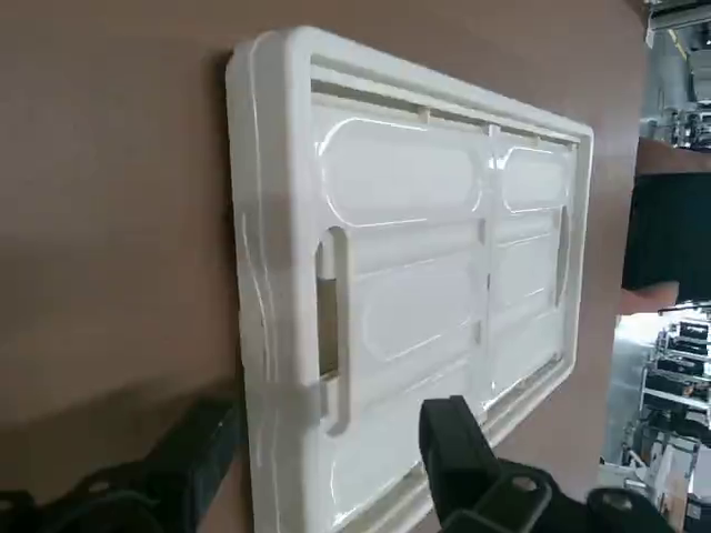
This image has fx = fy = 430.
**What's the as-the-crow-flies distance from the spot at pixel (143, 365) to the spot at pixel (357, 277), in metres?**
0.111

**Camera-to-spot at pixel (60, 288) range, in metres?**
0.161

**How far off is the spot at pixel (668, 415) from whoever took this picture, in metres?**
5.348

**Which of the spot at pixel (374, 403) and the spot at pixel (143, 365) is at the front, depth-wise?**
spot at pixel (143, 365)

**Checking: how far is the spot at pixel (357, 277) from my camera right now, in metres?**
0.233

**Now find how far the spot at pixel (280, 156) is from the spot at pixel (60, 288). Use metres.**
0.098

